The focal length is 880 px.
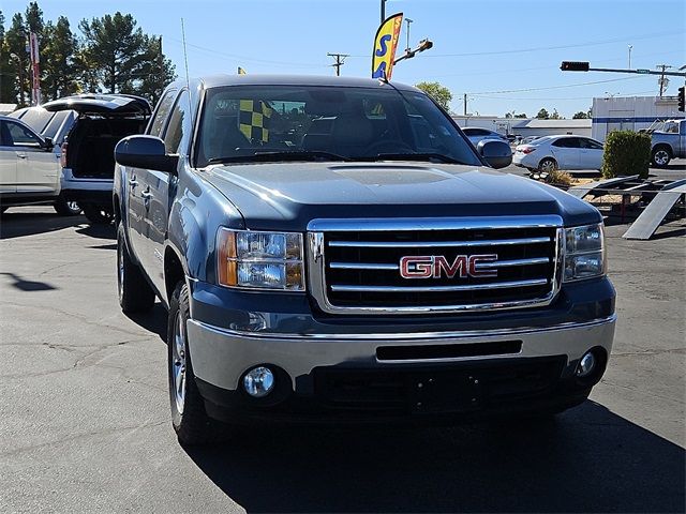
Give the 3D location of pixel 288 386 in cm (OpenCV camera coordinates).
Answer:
(-22, 53, 359)

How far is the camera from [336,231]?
11.8 feet

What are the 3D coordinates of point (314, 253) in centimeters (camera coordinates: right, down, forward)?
(-12, -2, 359)

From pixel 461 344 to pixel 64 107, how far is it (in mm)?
11965

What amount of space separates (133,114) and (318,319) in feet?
36.6

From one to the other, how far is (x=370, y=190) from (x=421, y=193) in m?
0.23

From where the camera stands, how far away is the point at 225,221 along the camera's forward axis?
12.2 ft

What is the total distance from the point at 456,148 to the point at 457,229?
178 centimetres

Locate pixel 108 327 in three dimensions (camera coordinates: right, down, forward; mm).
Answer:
(-1868, 560, 6988)

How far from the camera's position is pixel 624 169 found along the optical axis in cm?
2091

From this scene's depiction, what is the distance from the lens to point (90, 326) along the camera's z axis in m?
7.01

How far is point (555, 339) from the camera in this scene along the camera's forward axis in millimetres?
3762

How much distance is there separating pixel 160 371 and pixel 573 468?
111 inches

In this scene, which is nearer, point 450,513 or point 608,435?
point 450,513

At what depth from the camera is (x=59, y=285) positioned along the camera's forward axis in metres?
8.89

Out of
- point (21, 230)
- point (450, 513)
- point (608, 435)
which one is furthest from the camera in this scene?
point (21, 230)

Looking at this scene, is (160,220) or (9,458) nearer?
(9,458)

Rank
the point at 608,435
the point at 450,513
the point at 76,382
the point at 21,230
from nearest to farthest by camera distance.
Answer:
the point at 450,513, the point at 608,435, the point at 76,382, the point at 21,230

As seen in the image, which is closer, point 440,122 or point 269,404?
point 269,404

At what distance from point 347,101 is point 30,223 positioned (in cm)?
1159

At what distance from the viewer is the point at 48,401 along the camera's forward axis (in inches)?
199

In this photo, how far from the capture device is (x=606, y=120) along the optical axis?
4744 cm

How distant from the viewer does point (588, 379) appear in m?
4.02
